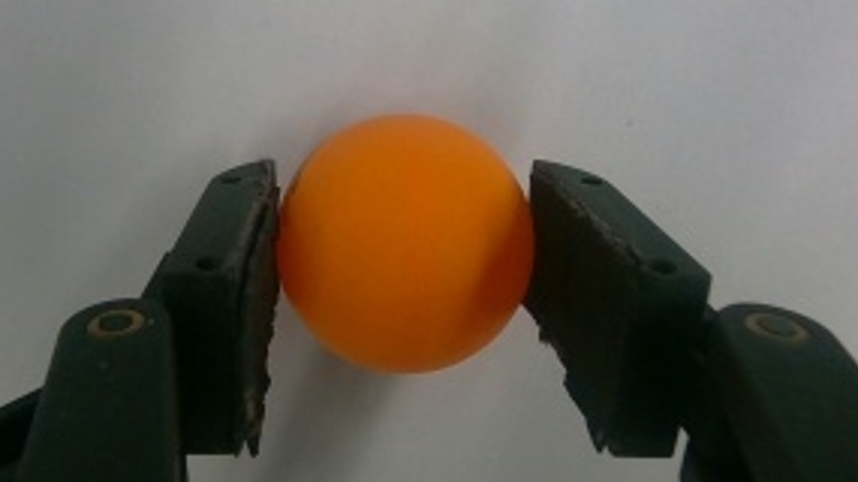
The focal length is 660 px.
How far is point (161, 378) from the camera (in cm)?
5.9
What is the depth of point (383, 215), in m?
0.081
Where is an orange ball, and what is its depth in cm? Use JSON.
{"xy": [404, 221], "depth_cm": 8.1}
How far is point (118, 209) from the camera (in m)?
0.136
